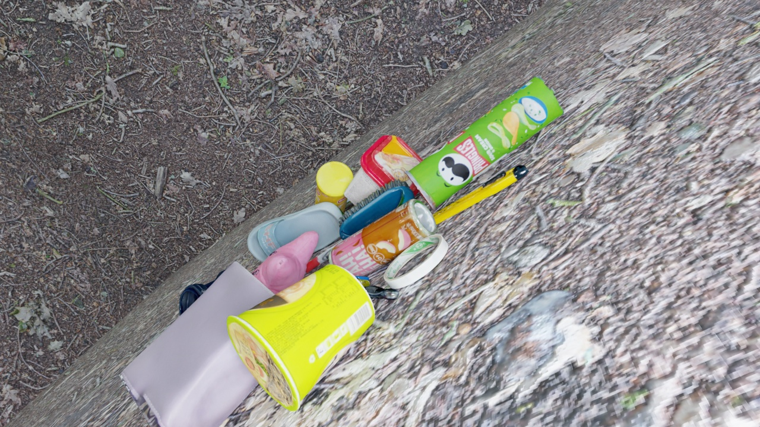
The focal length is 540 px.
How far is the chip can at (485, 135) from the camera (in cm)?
79.4
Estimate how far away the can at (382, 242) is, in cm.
72.7
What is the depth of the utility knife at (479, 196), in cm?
70.8
